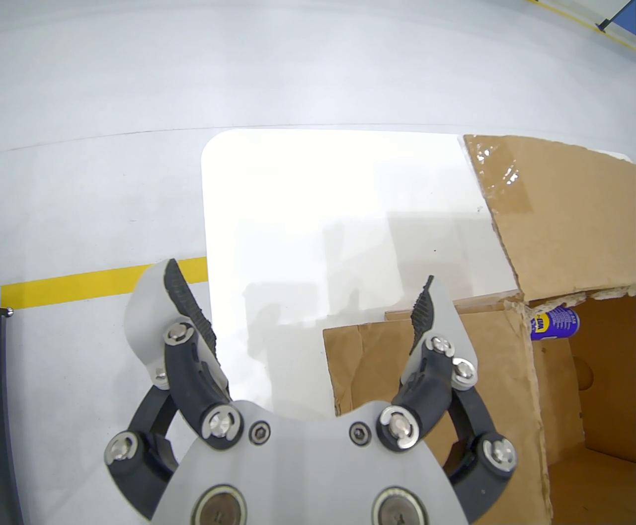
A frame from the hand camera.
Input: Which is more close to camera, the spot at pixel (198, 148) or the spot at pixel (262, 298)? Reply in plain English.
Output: The spot at pixel (262, 298) is closest.
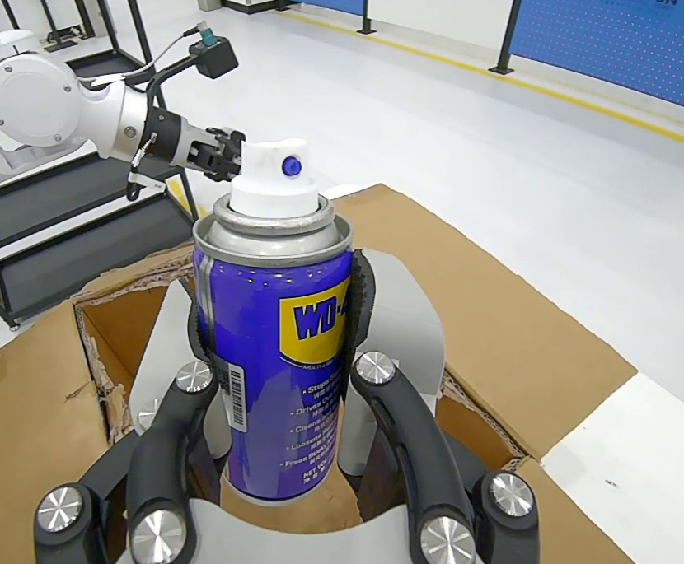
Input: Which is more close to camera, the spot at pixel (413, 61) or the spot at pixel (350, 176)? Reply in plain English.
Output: The spot at pixel (350, 176) is closest.
